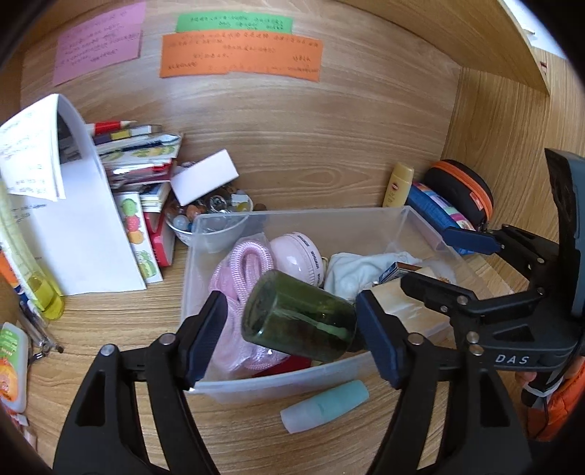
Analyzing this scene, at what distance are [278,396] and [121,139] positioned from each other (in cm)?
28.6

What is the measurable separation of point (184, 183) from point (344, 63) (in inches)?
10.56

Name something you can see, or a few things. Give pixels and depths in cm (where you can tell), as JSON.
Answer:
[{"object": "white box", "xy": [205, 177], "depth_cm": 21.9}, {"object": "pink round case", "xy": [296, 255], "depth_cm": 19.3}, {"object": "pink cord", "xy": [252, 259]}, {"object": "green glass jar", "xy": [300, 316]}, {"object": "white cloth", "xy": [358, 270], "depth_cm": 19.4}, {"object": "mint tube", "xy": [325, 406], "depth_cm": 13.0}]

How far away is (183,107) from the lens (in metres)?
0.222

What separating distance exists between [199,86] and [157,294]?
0.816 ft

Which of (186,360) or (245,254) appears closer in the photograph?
(186,360)

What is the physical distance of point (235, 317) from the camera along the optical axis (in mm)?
152

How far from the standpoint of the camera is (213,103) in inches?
9.22

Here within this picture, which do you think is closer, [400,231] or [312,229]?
[312,229]

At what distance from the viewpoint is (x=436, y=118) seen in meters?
0.336

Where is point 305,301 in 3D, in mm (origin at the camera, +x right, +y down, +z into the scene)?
(7, 33, 108)

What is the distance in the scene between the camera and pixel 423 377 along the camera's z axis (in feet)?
0.168

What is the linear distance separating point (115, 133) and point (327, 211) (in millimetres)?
254

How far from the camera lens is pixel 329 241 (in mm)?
264

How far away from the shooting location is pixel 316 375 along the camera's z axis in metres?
0.101

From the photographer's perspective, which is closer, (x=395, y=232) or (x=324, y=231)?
(x=324, y=231)

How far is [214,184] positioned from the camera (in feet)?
0.736

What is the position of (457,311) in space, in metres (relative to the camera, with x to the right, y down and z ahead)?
(0.090, 0.041, 0.092)
